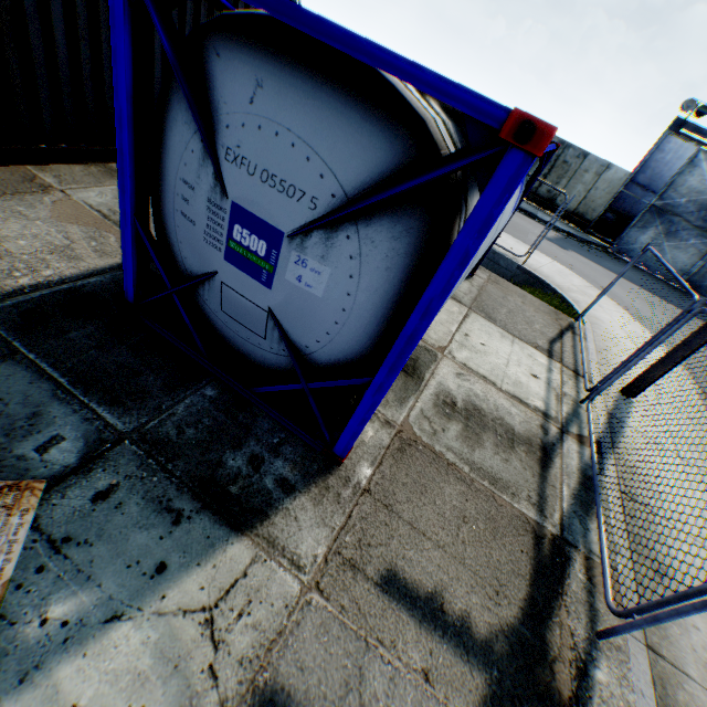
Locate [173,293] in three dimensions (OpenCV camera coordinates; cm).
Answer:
(-177, -59, 348)

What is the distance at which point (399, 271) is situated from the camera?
245 centimetres

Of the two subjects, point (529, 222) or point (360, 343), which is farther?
point (529, 222)

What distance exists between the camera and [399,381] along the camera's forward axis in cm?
474

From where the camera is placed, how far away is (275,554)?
8.88 feet

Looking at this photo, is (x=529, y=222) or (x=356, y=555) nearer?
(x=356, y=555)

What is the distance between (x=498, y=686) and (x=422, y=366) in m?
3.44

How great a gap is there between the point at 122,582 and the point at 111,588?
0.06m

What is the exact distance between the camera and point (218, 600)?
2.38 metres

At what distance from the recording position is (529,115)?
163 centimetres

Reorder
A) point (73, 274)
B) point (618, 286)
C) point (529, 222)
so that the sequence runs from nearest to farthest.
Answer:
point (73, 274), point (618, 286), point (529, 222)

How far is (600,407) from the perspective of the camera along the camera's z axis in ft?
20.4

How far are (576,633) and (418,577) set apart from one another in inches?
60.4

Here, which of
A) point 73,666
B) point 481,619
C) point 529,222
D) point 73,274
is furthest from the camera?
point 529,222

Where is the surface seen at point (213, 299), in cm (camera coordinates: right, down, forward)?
(-130, -50, 328)

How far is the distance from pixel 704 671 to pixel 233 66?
6.39 meters

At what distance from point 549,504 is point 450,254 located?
3.53 metres

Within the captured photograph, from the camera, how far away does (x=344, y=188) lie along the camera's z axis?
229 cm

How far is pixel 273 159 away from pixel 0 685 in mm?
3311

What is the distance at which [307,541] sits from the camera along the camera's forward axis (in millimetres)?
2854

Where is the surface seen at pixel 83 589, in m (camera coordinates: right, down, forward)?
(-1.67, 1.46, 2.18)

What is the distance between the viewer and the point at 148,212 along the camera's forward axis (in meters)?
3.36
